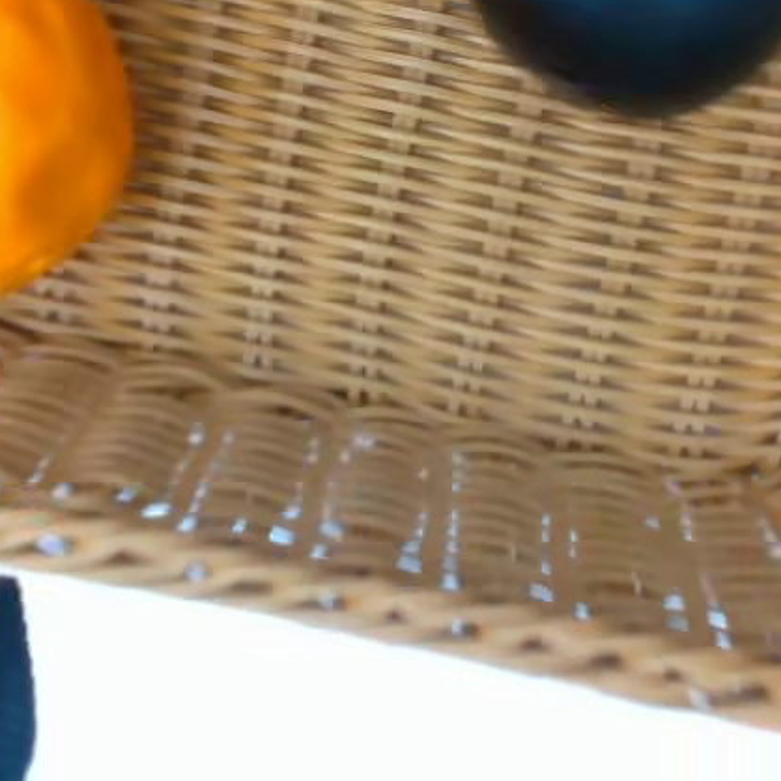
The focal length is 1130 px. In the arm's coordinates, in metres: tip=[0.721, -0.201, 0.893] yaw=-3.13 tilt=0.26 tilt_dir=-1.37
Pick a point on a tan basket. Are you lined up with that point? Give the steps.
Tan basket: pixel (441, 355)
Going straight down, the gripper lands at: (447, 376)
Gap right in the picture ≈ -0.001 m
Gap up in the picture ≈ 0.004 m
Picture right, in the arm's axes = (cos(yaw), sin(yaw)) = (cos(-3.13), sin(-3.13)) = (-1.000, -0.012)
Picture up, in the arm's axes = (-sin(yaw), cos(yaw)) = (0.012, -1.000)
Move = gap right × picture right + gap up × picture up = -0.001 × (-1.000, -0.012) + 0.004 × (0.012, -1.000) = (0.001, -0.004) m
Goal = tip + move = (0.721, -0.201) + (0.001, -0.004) = (0.722, -0.205) m
Length of the move = √(0.001² + (-0.004)²) = 0.004 m
Lined up (within 0.02 m)? 0.004 < 0.02, so yes
